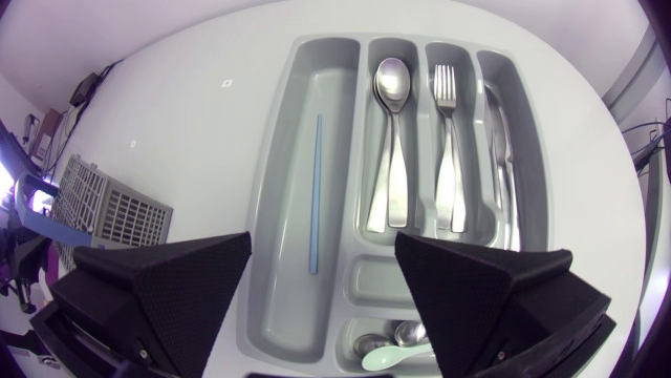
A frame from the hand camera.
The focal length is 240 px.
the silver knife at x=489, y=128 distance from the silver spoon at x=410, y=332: 23 centimetres.
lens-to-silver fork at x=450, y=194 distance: 21 centimetres.
